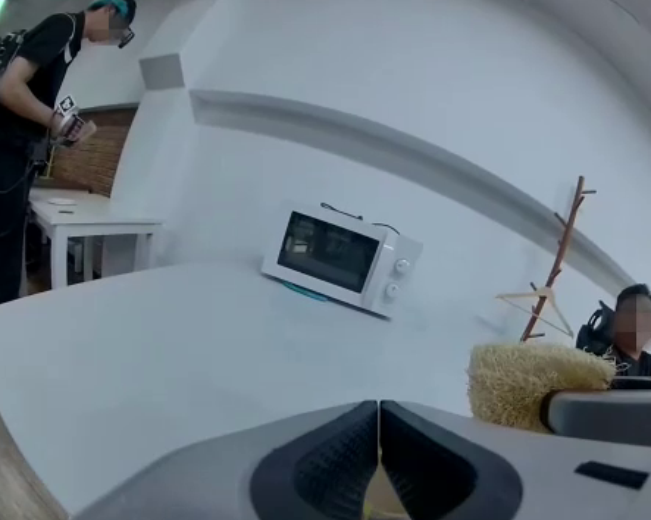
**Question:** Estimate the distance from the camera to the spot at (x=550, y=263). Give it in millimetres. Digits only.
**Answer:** 886

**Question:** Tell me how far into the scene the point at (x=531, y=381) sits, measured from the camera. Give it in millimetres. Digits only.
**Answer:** 81

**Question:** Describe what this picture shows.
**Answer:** A gripper's dark jaws point toward a white table with a microwave on it, in a white-walled room with a wooden coat stand and two people at the sides.

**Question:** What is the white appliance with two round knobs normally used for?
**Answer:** Heating food.

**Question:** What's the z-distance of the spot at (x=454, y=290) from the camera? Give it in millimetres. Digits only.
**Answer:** 1028

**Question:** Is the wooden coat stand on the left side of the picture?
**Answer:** No, it's on the right.

